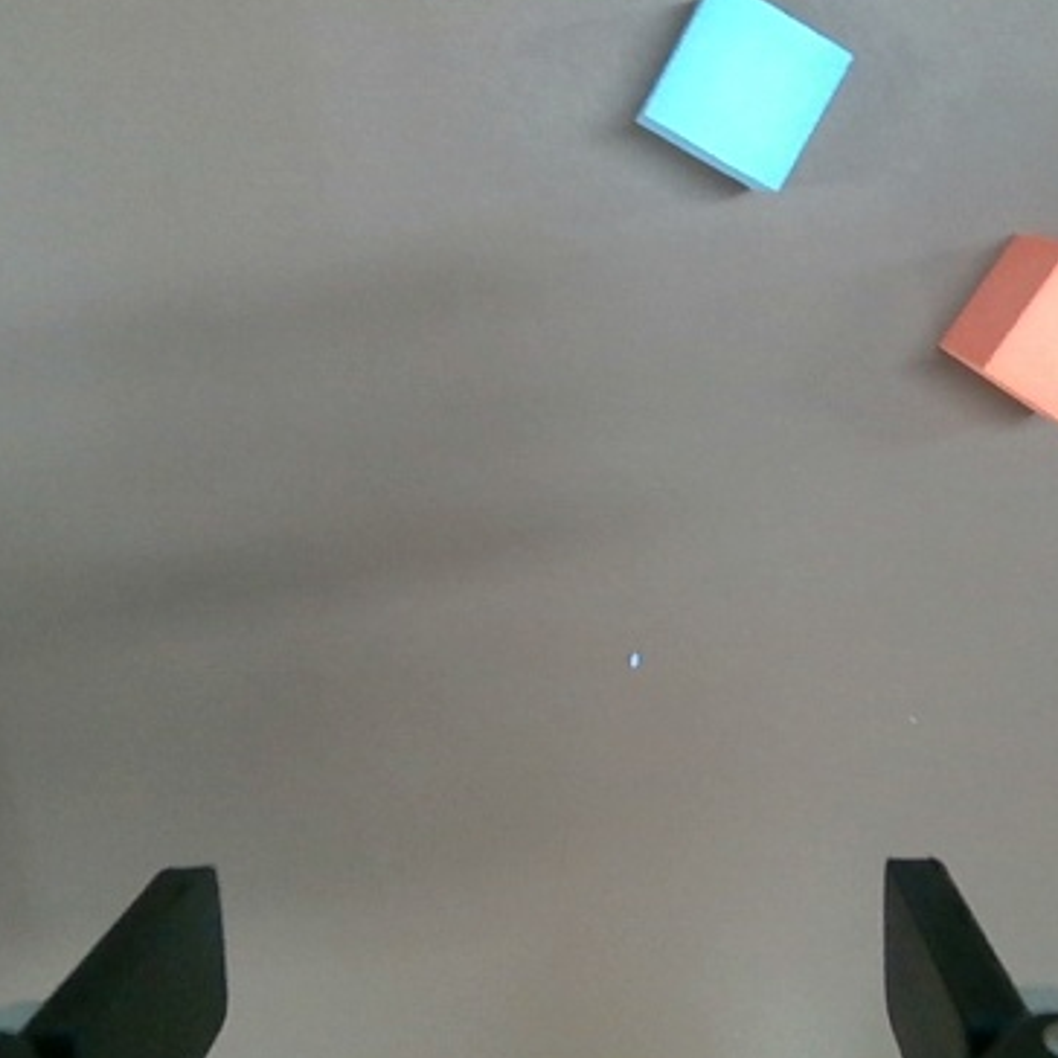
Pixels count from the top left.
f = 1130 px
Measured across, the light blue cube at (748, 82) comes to 6.2cm.
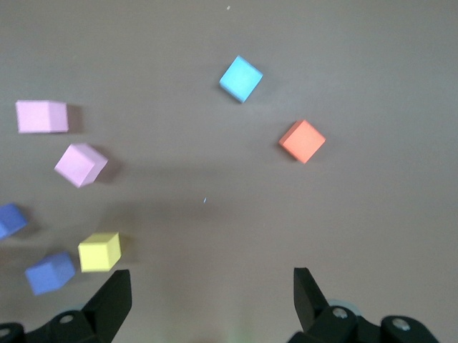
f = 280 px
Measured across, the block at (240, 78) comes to 6.1cm.
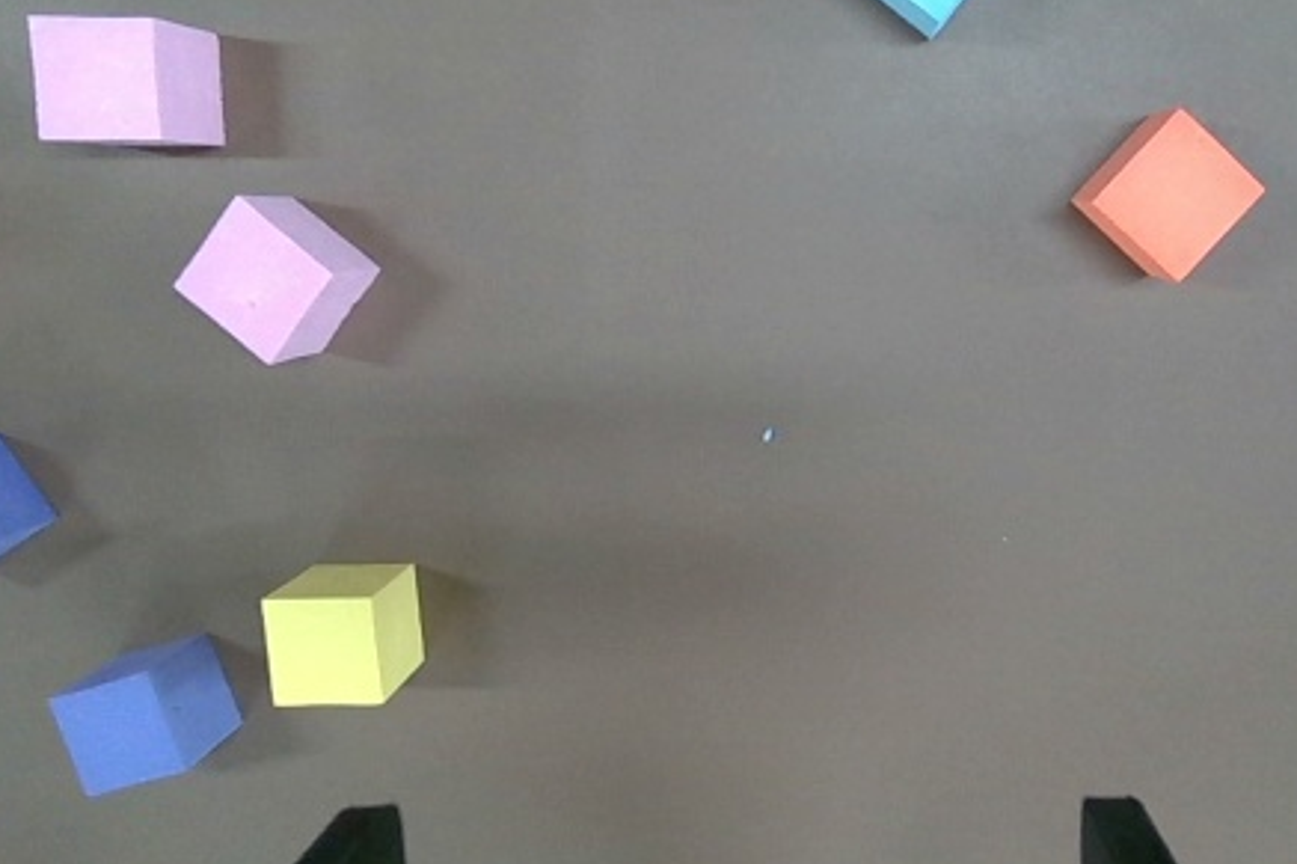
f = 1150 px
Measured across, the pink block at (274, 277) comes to 7.6cm.
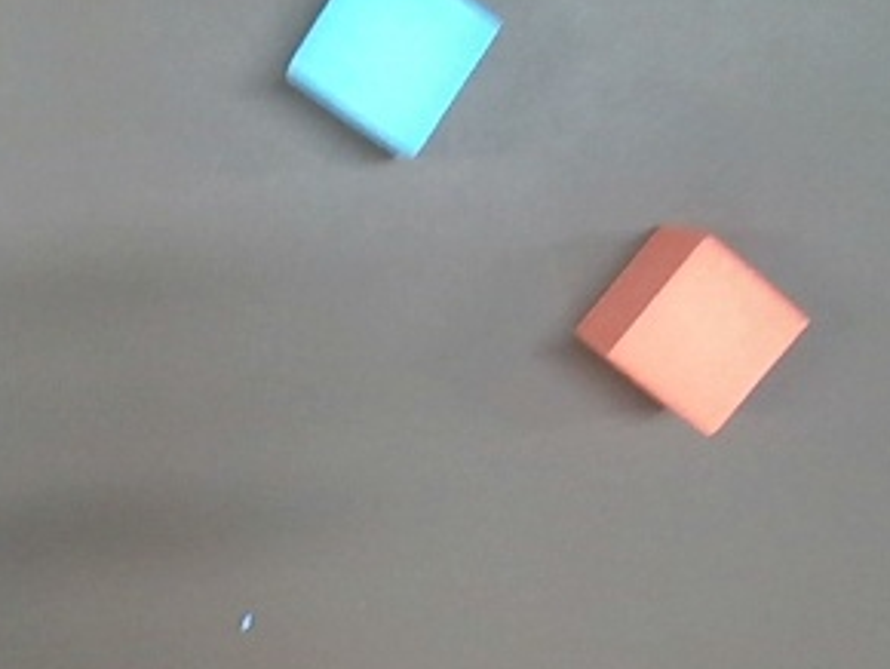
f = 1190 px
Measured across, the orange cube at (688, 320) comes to 7.7cm.
